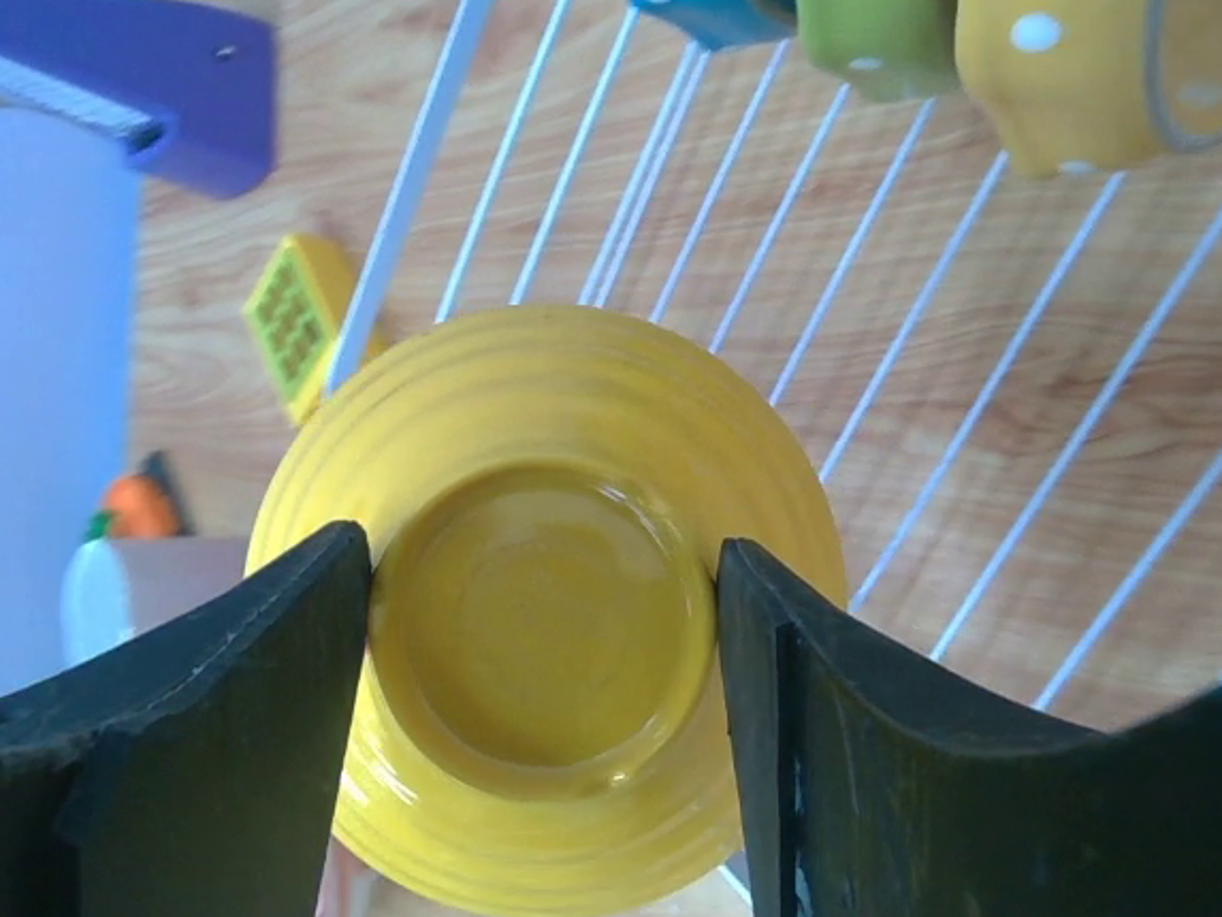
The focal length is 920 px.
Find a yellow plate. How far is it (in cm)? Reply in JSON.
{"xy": [547, 453], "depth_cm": 15.0}
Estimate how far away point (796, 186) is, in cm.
33.7
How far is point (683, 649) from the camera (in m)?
0.147
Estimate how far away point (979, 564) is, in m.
0.288
